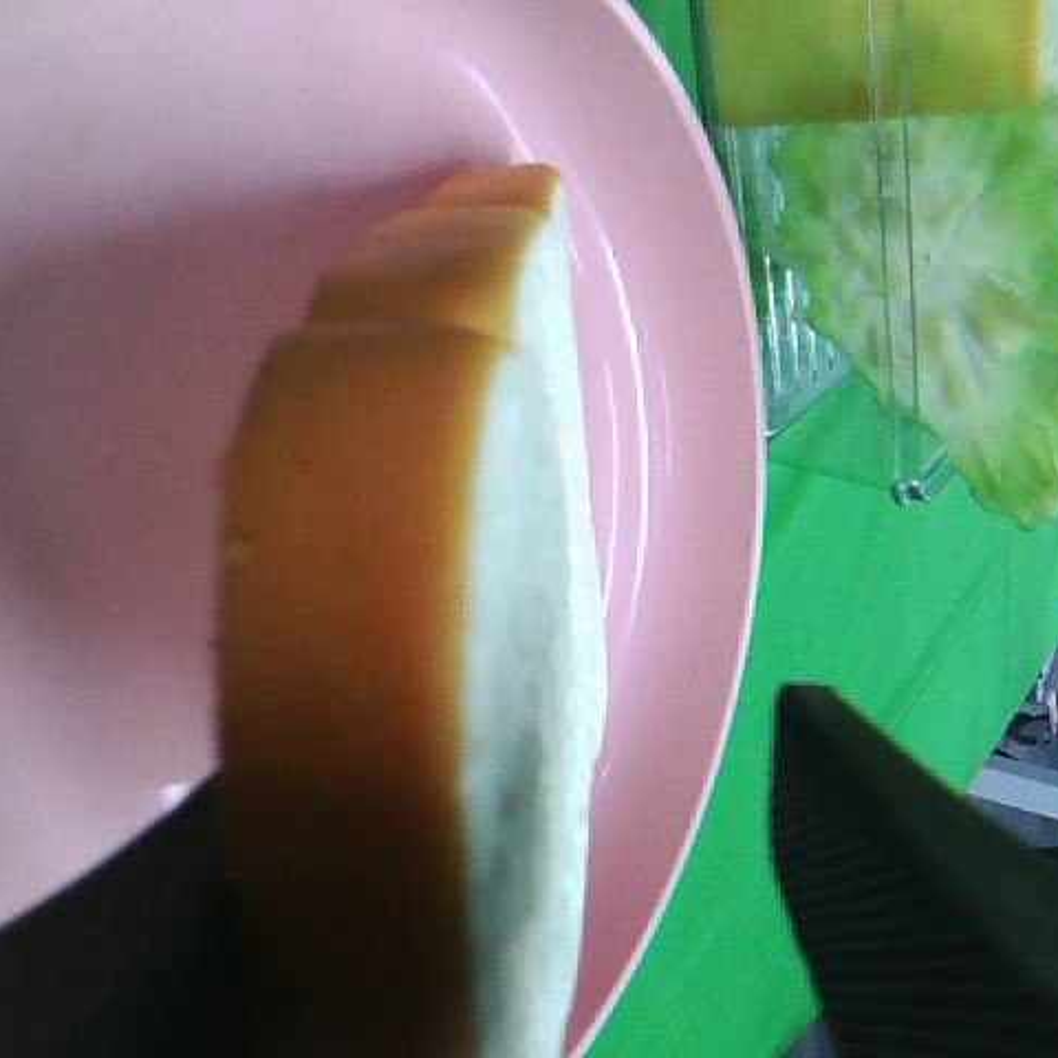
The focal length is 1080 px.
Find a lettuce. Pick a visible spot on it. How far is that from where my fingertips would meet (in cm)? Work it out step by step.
Where the fingertips would meet: pixel (554, 767), depth ≈ 12.1 cm
Lettuce: pixel (1023, 214), depth ≈ 21.3 cm
Ahead = object depth - fingertip depth = 21.3 - 12.1 = 9.2 cm
Right of the fingertips ≈ 9.1 cm
Down from the fingertips ≈ -8.4 cm
Total distance = √(ahead² + right² + down²) = √(9.2² + 9.1² + (-8.4)²) = 15.4 cm
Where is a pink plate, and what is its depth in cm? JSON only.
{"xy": [106, 188], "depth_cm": 13.8}
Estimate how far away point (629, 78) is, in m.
0.19
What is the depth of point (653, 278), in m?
0.22
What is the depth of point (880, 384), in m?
0.27
